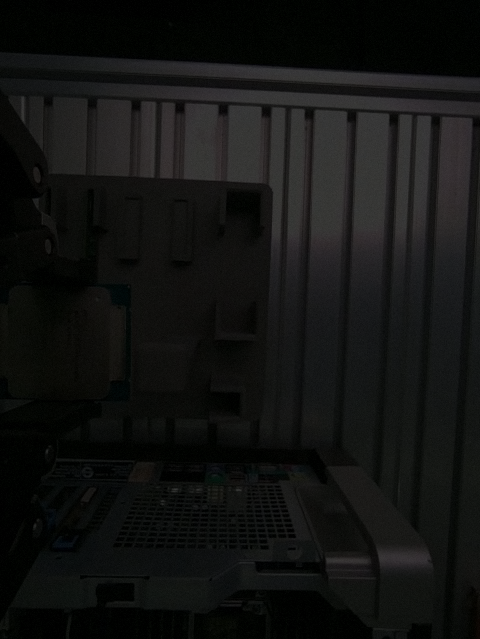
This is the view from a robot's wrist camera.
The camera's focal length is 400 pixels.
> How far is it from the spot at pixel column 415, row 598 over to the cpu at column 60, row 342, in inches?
8.7 inches
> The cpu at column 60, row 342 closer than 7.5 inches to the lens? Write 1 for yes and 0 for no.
1
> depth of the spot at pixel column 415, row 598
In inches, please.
8.2 inches
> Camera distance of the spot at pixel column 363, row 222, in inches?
14.6 inches
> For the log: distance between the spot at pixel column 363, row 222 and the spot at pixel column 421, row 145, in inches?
3.6 inches
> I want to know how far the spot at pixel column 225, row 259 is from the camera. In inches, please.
14.2 inches
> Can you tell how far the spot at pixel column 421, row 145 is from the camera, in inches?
14.6 inches
